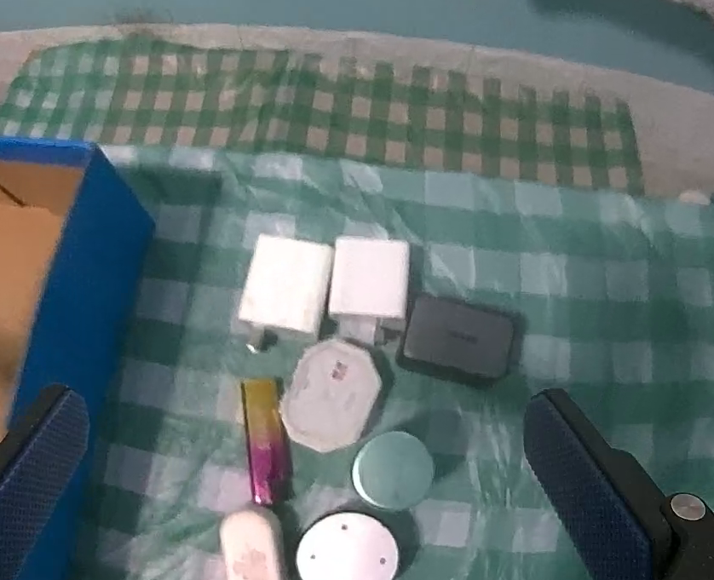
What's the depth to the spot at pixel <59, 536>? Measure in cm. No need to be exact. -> Its depth is about 27 centimetres.
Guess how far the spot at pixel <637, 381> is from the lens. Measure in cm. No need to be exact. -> Roughly 33 centimetres from the viewpoint.
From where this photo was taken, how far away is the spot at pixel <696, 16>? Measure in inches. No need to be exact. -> Roughly 23 inches.
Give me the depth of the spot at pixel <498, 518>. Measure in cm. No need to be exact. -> The depth is 31 centimetres.
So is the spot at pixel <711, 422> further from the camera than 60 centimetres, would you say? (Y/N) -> N
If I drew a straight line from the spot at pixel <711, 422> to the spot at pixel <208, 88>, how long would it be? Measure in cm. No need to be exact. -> That's roughly 82 centimetres.
